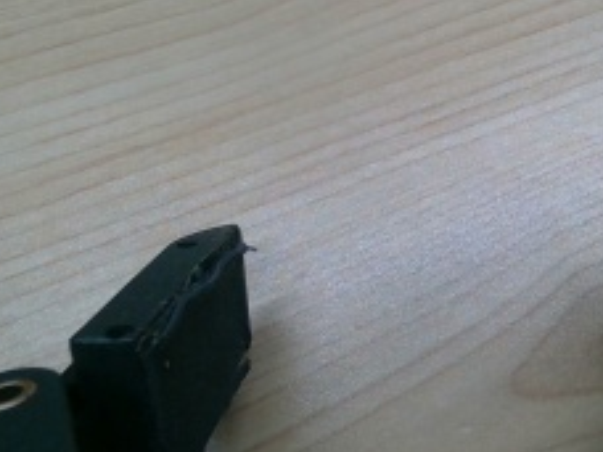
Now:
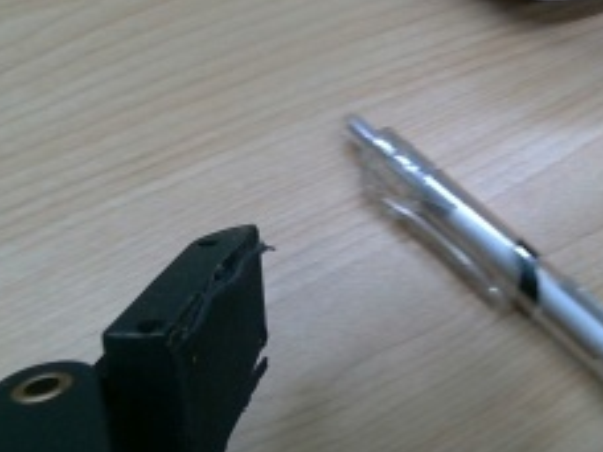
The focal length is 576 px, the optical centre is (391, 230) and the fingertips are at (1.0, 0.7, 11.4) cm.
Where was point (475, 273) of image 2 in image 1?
out of view
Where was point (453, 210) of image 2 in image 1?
out of view
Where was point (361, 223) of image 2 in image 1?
out of view
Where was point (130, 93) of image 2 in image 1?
[407, 39]
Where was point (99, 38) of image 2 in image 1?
out of view
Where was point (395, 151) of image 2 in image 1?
out of view
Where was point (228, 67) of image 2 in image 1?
[510, 16]
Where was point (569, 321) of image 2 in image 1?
out of view
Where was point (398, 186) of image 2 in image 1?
out of view
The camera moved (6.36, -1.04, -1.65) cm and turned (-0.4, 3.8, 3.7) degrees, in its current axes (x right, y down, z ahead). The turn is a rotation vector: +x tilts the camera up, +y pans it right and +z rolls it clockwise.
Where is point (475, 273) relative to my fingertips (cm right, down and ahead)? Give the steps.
In image 1: out of view, so can't triangulate
Estimated depth: about 13.1 cm
Right of the camera = (x - centre x) * depth / focal length = (475 - 391) * 13.1 / 576 = 1.9 cm
Down from the camera = (y - centre y) * depth / focal length = (273 - 230) * 13.1 / 576 = 1.0 cm
Offset = (right, down, depth) - fingertips = (1.9, 1.0, 13.1) - (1.0, 0.7, 11.4) = (0.9, 0.3, 1.7) cm
Between the fingers? no
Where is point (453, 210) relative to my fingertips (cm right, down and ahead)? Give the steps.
In image 1: out of view, so can't triangulate
Estimated depth: about 13.2 cm
Right of the camera = (x - centre x) * depth / focal length = (453 - 391) * 13.2 / 576 = 1.4 cm
Down from the camera = (y - centre y) * depth / focal length = (210 - 230) * 13.2 / 576 = -0.5 cm
Offset = (right, down, depth) - fingertips = (1.4, -0.5, 13.2) - (1.0, 0.7, 11.4) = (0.4, -1.2, 1.8) cm
Between the fingers? no
